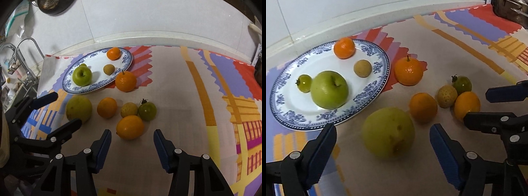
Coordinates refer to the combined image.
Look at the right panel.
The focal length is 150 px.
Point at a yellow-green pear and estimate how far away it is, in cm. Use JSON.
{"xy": [388, 132], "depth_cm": 11.5}
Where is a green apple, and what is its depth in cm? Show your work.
Location: (329, 89)
Endpoints: (329, 70), (329, 109)
Size in pixels = 109 - 70 = 39 px
True size: about 4.7 cm
Distance from the camera = focal length * true size / size in pixels = 150 * 4.7 / 39 = 18.1 cm
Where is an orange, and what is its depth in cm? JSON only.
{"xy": [344, 47], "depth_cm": 25.8}
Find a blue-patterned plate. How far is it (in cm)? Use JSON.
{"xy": [375, 76], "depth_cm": 21.7}
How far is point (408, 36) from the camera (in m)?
0.32
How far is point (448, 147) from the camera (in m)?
0.08
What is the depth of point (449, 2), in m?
0.40
